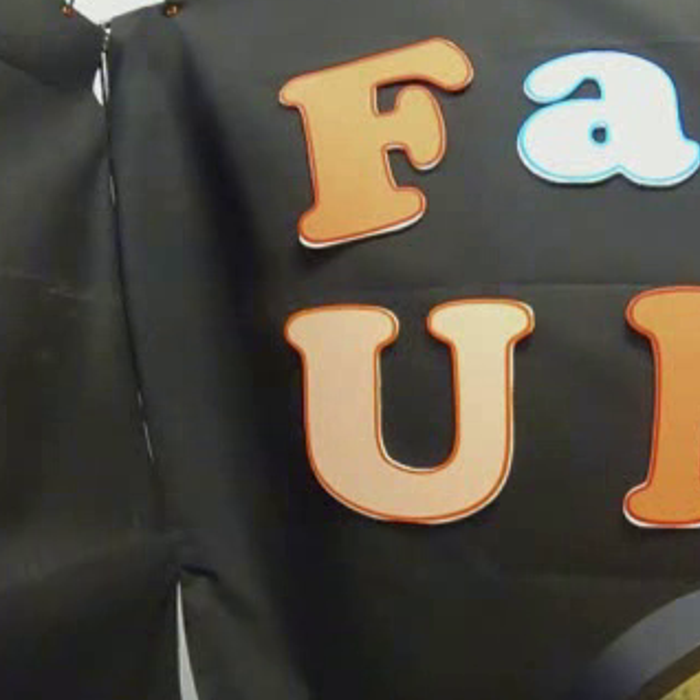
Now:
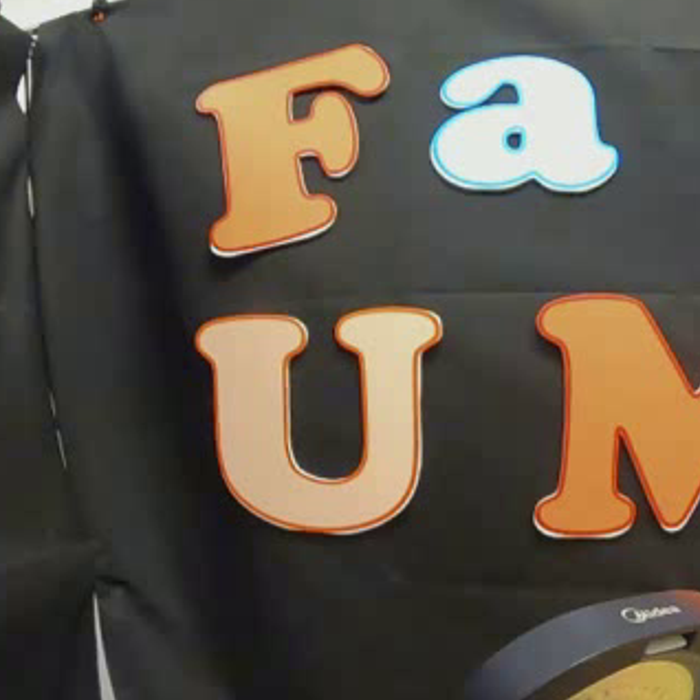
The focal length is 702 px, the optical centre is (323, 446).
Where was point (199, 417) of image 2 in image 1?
[287, 407]
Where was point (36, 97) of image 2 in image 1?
[113, 90]
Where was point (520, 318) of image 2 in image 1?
[610, 310]
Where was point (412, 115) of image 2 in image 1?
[497, 109]
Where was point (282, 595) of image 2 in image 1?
[368, 585]
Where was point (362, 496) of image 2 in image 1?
[452, 486]
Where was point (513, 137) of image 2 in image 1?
[598, 131]
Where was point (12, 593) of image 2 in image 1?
[99, 583]
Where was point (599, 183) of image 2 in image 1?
[684, 178]
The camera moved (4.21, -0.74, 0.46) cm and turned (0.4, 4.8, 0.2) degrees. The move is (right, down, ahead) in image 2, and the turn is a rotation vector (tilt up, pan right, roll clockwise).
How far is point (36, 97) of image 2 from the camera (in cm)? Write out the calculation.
In image 1: (113, 90)
Lens distortion: too large to triangulate
Depth by eye ≈ 94.0 cm
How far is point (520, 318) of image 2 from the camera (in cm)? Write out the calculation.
In image 1: (610, 310)
Lens distortion: too large to triangulate
Depth by eye ≈ 78.0 cm
